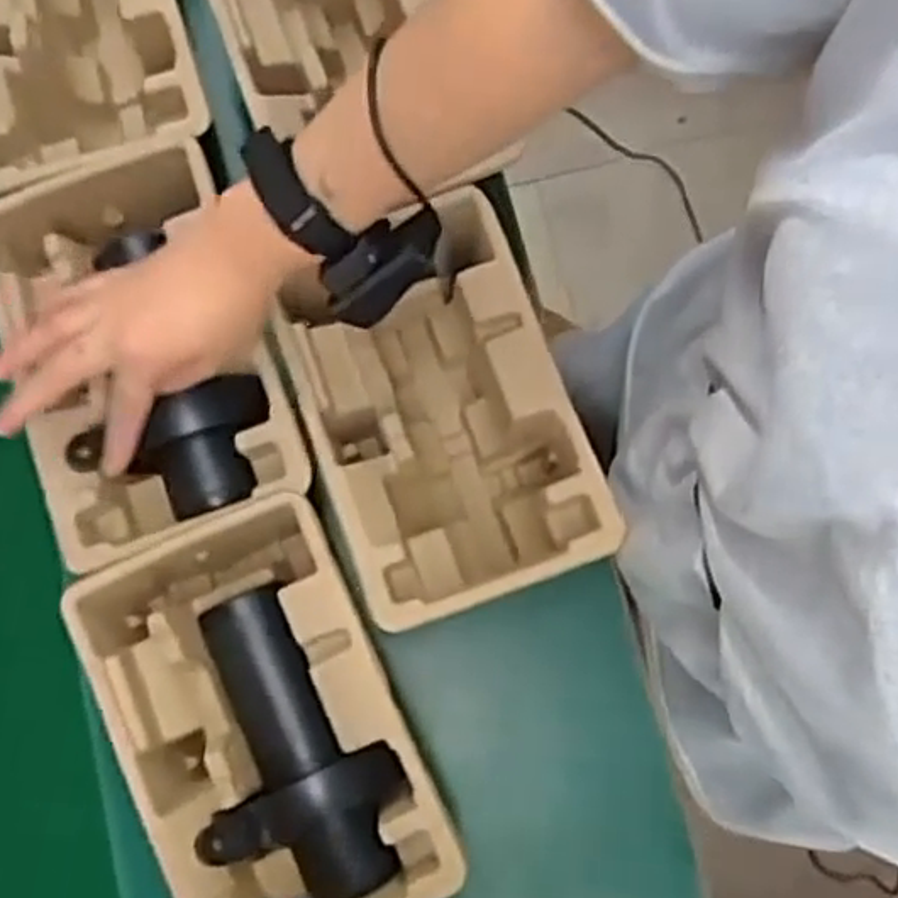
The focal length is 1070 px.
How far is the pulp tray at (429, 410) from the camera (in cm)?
65.9
